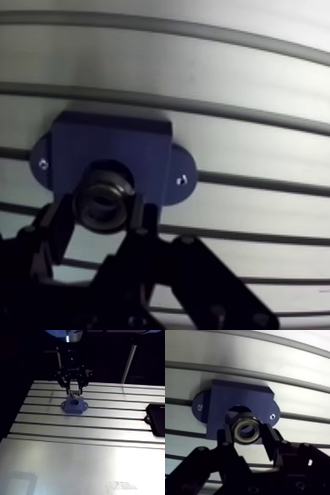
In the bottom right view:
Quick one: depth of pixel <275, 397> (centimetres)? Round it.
I'd estimate 24 centimetres.
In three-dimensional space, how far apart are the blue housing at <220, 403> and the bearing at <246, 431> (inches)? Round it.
My estimate is 2 inches.
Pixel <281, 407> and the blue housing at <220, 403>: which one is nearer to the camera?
The blue housing at <220, 403>, I think.
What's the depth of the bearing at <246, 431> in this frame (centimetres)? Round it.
Maybe 19 centimetres.
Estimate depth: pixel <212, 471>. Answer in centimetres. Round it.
The camera is 13 centimetres from pixel <212, 471>.
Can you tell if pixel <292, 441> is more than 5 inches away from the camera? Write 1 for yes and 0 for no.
1
